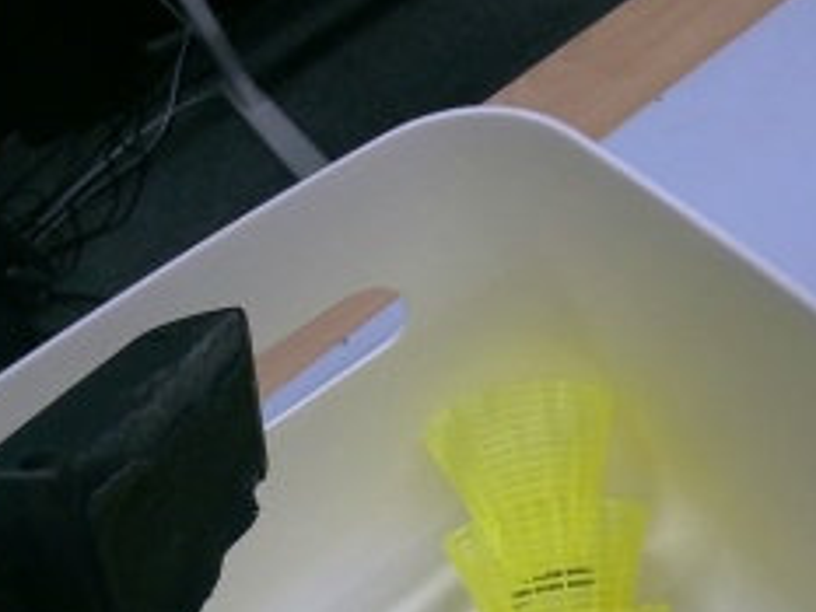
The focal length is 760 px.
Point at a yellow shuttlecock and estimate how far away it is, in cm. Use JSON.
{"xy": [516, 442], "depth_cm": 23.9}
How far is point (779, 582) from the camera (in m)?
0.235
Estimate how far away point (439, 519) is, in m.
0.268
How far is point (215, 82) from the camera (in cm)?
172.1
